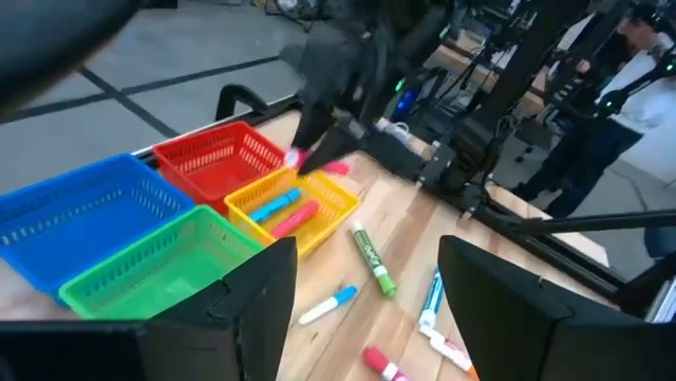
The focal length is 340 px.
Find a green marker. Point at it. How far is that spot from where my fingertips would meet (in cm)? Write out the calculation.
Where the fingertips would meet: pixel (372, 253), depth ≈ 11.0 cm
Green marker: pixel (372, 259), depth ≈ 46.6 cm
Ahead = object depth - fingertip depth = 46.6 - 11.0 = 35.6 cm
Right of the fingertips ≈ 3.3 cm
Down from the fingertips ≈ 7.0 cm
Total distance = √(ahead² + right² + down²) = √(35.6² + 3.3² + 7.0²) = 36.4 cm
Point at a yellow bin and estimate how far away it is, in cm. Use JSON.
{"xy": [316, 216], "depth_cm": 50.9}
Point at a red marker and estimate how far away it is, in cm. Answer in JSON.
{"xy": [296, 219], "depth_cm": 46.7}
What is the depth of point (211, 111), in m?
2.213
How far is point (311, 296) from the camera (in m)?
0.407
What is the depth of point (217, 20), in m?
3.460
